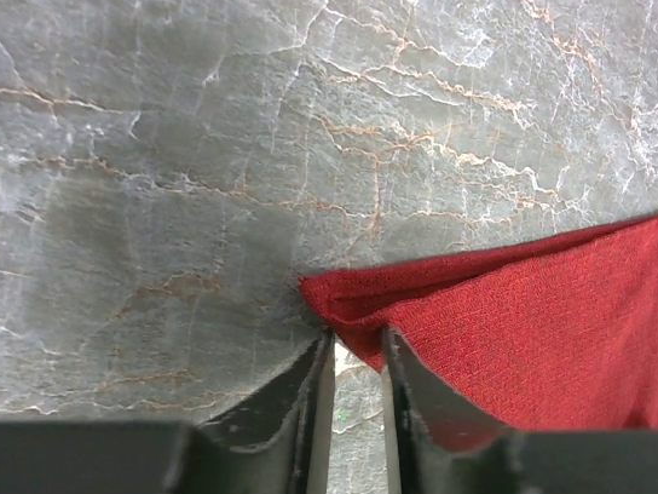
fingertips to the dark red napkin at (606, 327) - 16 cm
